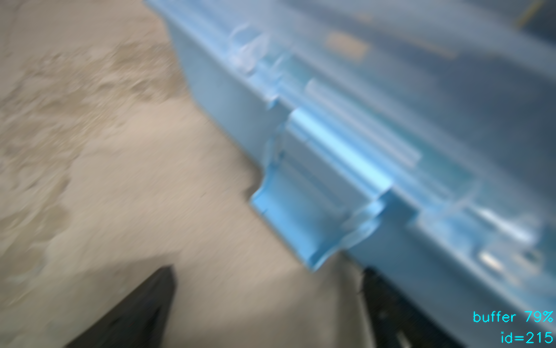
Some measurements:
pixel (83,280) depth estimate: 9.7 cm.
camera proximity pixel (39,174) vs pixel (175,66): Pixel (39,174).
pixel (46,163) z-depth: 12.7 cm.
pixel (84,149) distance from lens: 13.3 cm.
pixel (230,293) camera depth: 9.8 cm.
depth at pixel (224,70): 7.5 cm.
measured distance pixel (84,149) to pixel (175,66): 9.6 cm.
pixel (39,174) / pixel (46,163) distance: 0.7 cm.
